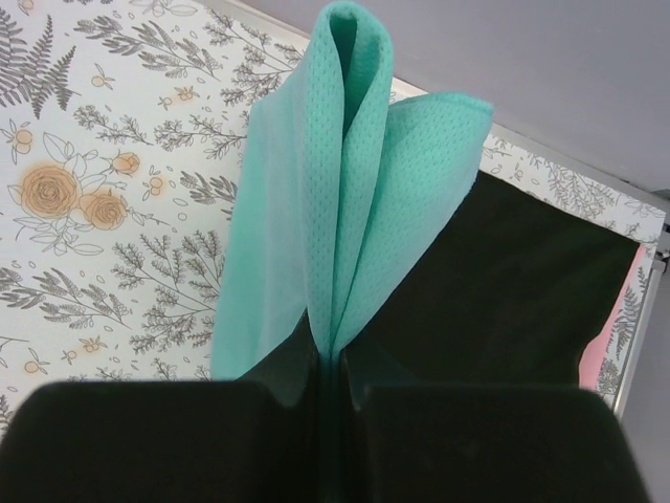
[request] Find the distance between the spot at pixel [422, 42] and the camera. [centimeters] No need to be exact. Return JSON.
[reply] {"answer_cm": 31}
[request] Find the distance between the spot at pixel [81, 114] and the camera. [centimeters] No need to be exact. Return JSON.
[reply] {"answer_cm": 30}
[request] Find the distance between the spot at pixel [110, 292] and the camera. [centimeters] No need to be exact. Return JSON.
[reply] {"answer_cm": 30}
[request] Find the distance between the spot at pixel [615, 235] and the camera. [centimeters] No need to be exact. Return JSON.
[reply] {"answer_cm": 34}
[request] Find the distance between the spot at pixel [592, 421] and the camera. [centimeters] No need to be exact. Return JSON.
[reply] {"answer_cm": 3}
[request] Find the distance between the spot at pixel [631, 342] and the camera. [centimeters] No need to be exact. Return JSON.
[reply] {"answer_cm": 39}
